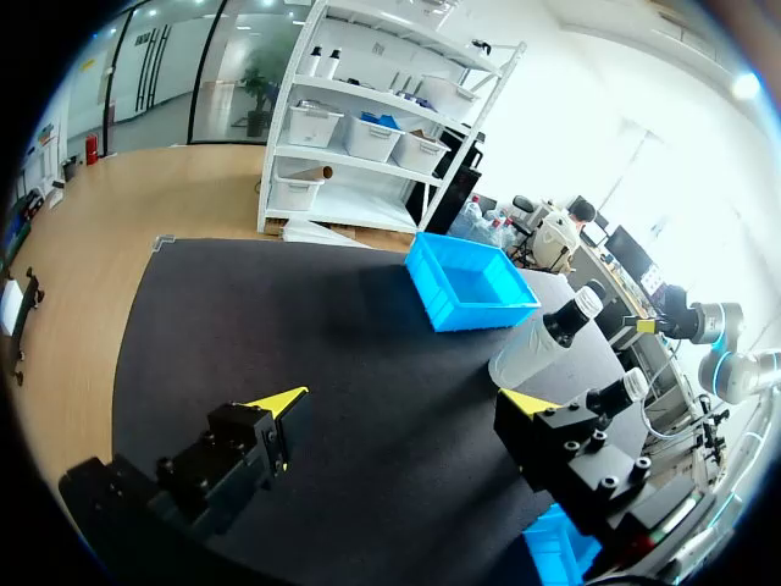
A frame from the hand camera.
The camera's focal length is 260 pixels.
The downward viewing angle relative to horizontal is 41°.
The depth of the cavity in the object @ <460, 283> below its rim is 7 centimeters.
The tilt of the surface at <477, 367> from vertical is 90°.
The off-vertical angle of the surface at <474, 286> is 88°.
